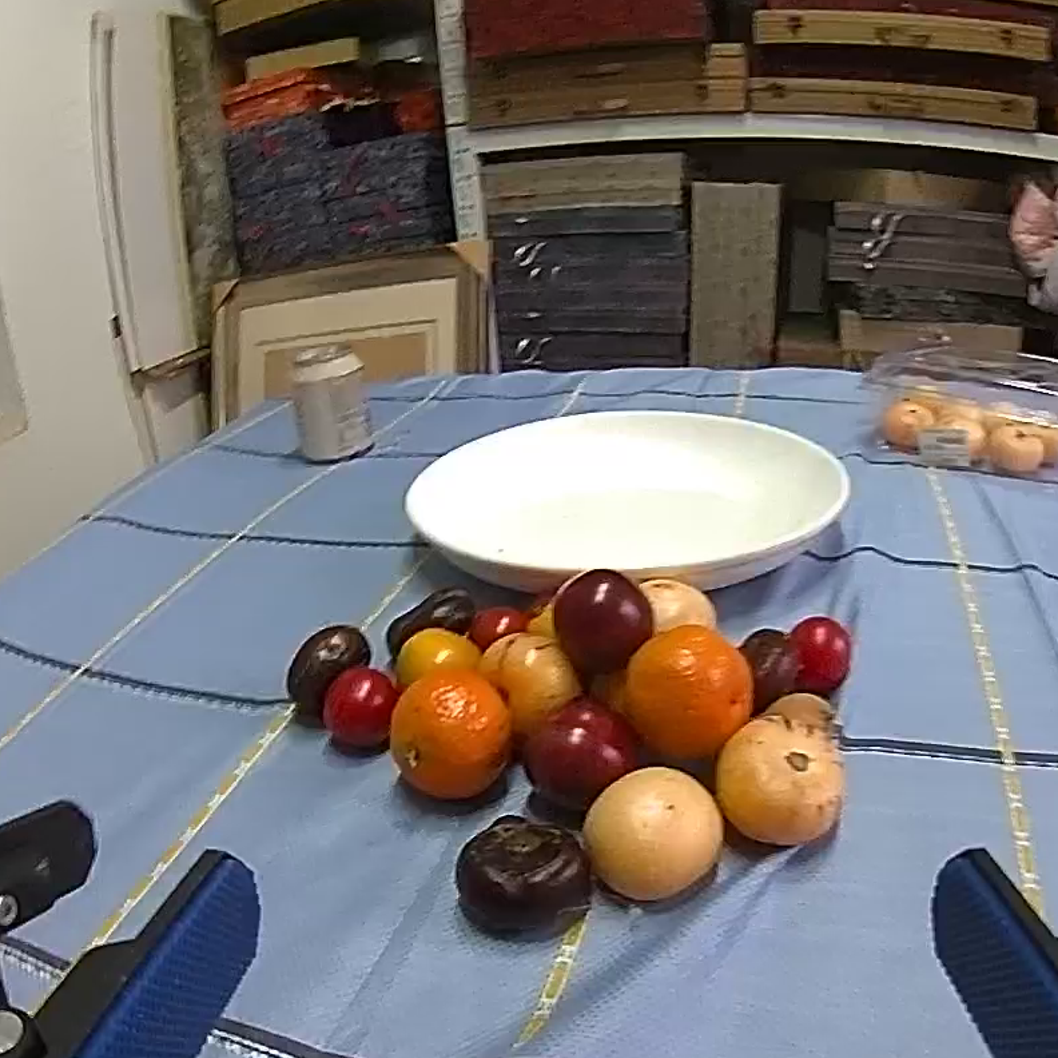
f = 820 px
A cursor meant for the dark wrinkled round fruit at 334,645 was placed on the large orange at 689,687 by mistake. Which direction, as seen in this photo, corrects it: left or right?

Left.

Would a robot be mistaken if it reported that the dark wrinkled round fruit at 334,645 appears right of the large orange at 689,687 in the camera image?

Yes.

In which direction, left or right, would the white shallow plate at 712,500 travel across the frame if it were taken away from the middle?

Right.

